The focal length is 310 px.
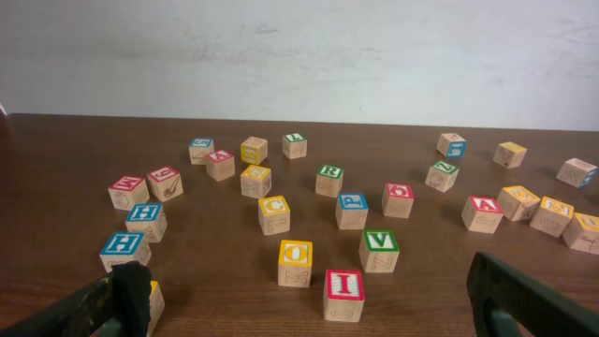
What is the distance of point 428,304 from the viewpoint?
0.919 feet

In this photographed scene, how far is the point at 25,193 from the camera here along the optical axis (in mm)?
391

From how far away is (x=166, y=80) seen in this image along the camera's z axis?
0.572 meters

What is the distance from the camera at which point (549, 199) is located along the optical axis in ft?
1.222

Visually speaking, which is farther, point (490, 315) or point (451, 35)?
point (451, 35)

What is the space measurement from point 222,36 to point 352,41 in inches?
9.13

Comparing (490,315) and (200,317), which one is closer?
(490,315)

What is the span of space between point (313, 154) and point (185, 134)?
239 mm

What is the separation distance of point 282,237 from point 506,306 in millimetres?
286

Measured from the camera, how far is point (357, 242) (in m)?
0.343

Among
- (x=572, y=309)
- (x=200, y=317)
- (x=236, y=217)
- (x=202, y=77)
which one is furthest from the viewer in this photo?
(x=202, y=77)

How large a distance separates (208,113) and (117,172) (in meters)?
0.221

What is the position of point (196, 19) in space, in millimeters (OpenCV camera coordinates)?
(-178, -257, 518)

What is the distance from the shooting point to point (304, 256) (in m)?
0.283

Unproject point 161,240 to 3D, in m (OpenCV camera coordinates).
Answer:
(-0.152, 0.078, 0.333)

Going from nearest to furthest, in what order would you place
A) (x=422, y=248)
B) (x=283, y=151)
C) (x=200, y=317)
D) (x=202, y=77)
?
(x=200, y=317) → (x=422, y=248) → (x=283, y=151) → (x=202, y=77)

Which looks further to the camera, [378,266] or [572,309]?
[378,266]

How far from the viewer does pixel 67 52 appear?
1.780 feet

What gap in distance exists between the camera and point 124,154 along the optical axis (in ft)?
1.595

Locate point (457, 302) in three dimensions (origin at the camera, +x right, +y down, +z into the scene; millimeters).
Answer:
(148, 125, 282)

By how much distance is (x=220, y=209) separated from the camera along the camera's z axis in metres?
0.383

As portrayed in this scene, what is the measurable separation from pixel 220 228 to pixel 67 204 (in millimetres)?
202

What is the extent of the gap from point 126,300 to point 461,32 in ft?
2.093
